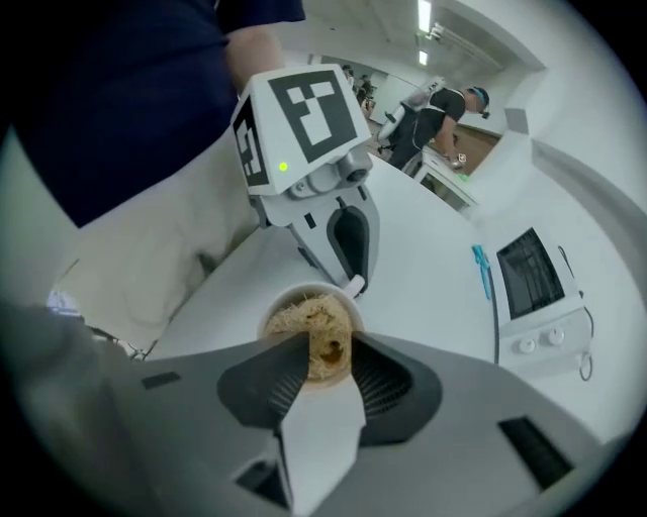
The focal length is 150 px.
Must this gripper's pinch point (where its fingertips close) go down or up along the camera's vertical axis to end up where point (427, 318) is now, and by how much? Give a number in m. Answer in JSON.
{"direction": "down", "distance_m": 0.065}

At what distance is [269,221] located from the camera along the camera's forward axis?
0.358ft

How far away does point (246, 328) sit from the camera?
6.69 inches

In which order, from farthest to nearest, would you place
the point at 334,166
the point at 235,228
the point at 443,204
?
the point at 443,204
the point at 235,228
the point at 334,166

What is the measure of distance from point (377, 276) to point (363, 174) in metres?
0.193

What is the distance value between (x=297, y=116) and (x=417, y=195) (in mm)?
553

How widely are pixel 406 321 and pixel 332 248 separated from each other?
20.1cm

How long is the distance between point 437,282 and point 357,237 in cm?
26.4

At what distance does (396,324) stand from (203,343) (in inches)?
11.12

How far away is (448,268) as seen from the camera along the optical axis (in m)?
0.334

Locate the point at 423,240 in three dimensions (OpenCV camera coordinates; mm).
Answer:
(243, -40, 355)

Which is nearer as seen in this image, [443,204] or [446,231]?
[446,231]

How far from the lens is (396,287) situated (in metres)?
0.262

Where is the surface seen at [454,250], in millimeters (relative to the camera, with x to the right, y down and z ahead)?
(377, -16, 381)

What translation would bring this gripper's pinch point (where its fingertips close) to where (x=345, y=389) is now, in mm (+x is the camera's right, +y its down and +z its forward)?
(28, 123, 55)

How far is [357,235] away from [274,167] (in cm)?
11.1

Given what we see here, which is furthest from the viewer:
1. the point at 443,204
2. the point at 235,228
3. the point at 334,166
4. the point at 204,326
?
the point at 443,204

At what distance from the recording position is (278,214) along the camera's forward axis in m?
0.108

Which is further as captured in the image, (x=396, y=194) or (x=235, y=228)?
(x=396, y=194)

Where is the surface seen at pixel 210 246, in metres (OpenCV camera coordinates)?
(-0.163, -0.013, 0.178)

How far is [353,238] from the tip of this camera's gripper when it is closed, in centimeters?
9.9

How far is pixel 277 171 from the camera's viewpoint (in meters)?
0.075

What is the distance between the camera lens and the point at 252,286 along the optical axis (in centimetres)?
19.9

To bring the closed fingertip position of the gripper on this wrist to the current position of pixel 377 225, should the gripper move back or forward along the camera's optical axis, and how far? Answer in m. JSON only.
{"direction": "forward", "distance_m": 0.056}

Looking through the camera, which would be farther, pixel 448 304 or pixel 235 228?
pixel 448 304

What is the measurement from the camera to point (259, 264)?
8.60 inches

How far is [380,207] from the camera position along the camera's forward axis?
37.2 cm
